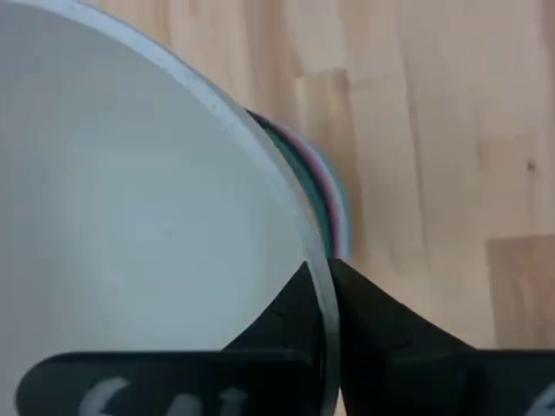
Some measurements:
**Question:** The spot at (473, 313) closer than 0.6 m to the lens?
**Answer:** Yes

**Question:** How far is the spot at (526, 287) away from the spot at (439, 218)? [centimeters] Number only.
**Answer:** 7.8

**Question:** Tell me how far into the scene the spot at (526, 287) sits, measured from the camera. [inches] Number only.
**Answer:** 10.5

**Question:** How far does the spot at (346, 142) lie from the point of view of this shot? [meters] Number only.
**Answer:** 0.302

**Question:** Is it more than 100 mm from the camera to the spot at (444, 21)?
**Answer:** Yes

